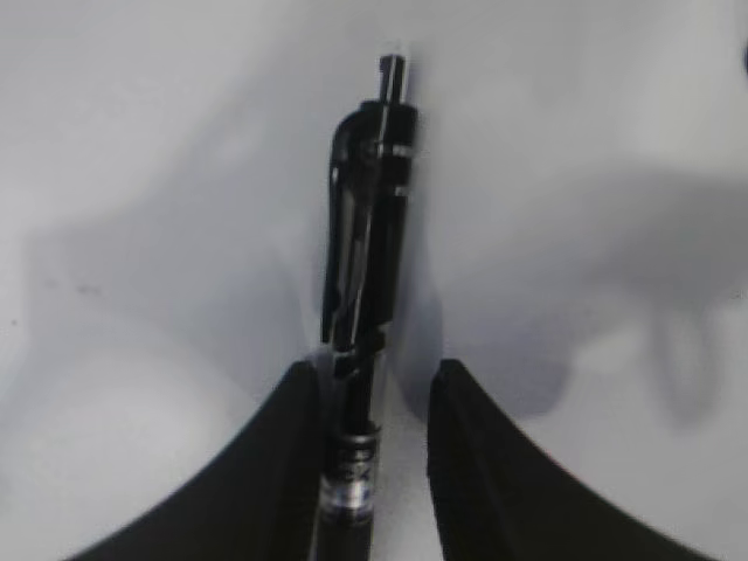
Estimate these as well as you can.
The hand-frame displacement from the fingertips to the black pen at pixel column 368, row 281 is 0.0 centimetres left, 2.3 centimetres up and 0.1 centimetres forward.
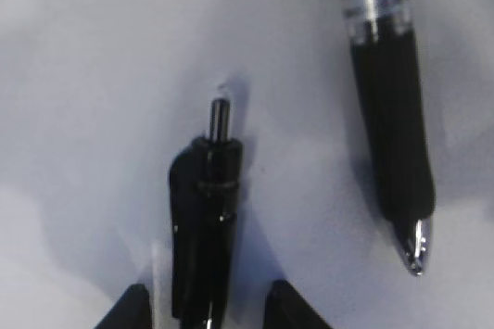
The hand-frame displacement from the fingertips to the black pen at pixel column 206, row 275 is 0.0 centimetres right, 1.3 centimetres up and 0.9 centimetres back.
